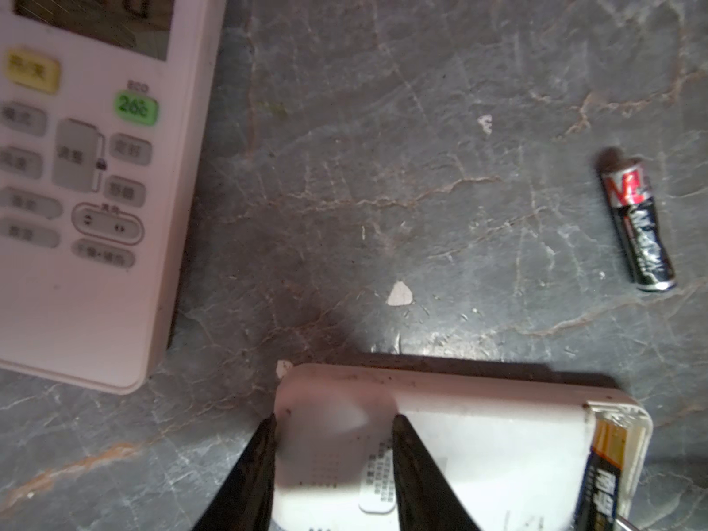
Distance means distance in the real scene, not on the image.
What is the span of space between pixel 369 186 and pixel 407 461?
0.075m

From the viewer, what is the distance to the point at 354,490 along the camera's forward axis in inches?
3.92

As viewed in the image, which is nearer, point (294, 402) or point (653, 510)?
point (294, 402)

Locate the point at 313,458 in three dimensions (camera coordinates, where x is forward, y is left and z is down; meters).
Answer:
(0.096, 0.013, 0.058)

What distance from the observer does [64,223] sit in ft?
0.249

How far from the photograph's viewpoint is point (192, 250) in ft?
0.315

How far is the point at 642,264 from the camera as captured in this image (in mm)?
106

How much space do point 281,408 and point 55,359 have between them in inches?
2.65

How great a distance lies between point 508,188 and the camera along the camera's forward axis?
0.104 metres

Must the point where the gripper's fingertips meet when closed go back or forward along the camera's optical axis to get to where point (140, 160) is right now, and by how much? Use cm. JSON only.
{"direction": "back", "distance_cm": 1.9}

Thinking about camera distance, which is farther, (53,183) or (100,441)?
(100,441)

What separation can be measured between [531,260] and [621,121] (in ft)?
0.165

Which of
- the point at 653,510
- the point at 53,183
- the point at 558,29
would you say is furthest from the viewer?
the point at 653,510

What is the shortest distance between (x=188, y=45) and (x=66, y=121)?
0.119ft

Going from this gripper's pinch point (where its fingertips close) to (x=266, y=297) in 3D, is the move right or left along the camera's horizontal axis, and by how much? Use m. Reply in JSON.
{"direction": "left", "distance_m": 0.023}

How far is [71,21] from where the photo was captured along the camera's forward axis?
0.225 feet

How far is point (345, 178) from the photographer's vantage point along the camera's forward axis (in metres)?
0.098

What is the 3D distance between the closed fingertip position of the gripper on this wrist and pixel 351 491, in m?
0.021

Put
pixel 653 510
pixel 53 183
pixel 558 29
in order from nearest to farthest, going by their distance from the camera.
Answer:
pixel 53 183 → pixel 558 29 → pixel 653 510

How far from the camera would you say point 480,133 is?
3.94 inches

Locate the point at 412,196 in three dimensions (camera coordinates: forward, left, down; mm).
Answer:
(101, -19, -22)

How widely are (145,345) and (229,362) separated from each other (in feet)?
0.093

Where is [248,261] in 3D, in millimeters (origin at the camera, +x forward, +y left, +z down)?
(99, 36, -1)

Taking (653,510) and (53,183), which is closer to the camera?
(53,183)

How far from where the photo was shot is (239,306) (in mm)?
101

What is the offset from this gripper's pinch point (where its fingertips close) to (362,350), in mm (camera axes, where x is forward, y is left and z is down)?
(14, -10, -22)

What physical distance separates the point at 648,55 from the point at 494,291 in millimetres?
84
